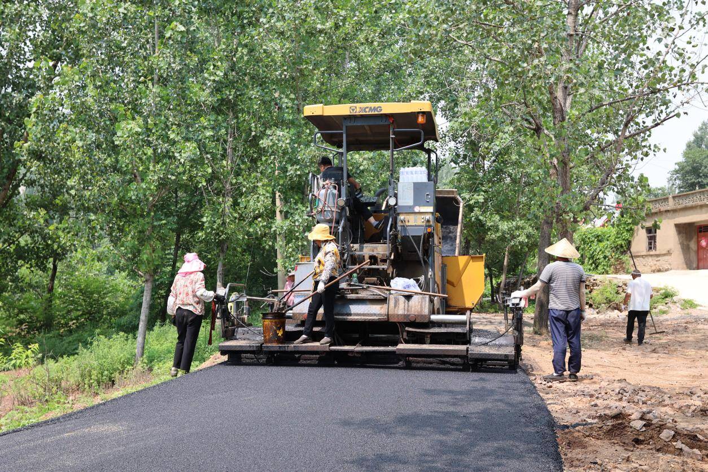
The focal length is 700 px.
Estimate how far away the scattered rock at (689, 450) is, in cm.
496.9
